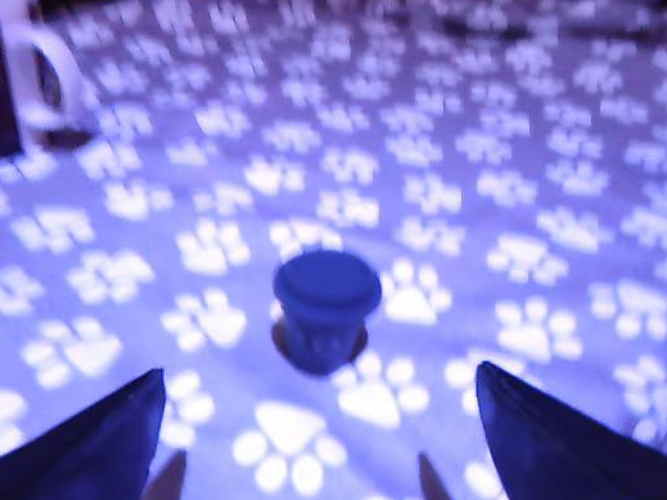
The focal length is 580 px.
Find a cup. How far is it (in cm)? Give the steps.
Position in the image: (325, 288)
Edge pixels: (319, 250), (342, 365)
Size in the image = √((342 − 319)² + (365 − 250)²) = 117 px
Actual size ≈ 4.1 cm
Distance from the camera = focal length × actual size / size in the image = 580 × 4.1 / 117 = 20.3 cm
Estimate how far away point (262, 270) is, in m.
0.249
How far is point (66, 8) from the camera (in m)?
0.493
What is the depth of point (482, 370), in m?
0.125
